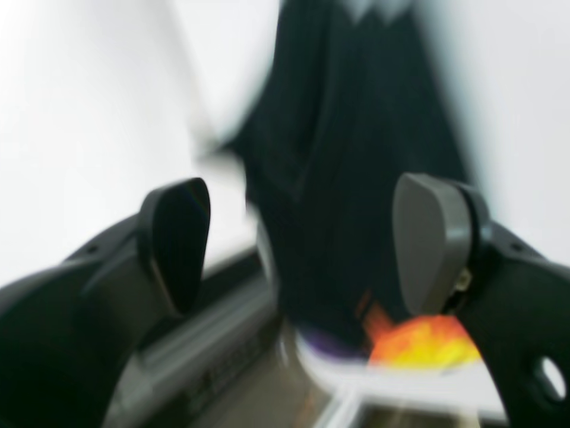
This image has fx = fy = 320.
**Question:** Estimate how far from the lens point [564, 75] is. Give it in centimetres. Just the number.
**Answer:** 16.8

**Question:** Find the depth of point [142, 135]. Give it in centimetres. Just the number.
**Answer:** 41.1

**Question:** How much distance separates the camera from point [291, 145]? Give it in centimetres. Just the number.
**Answer:** 31.0

**Question:** Where along the depth axis is point [141, 154], counting from the camera? Give it in centimetres. Just the number.
**Answer:** 41.2

